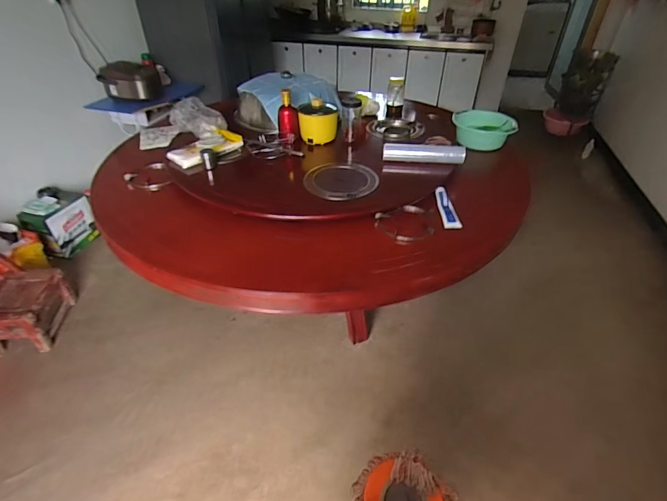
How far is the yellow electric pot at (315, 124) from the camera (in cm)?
154.5
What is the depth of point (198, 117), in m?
1.474
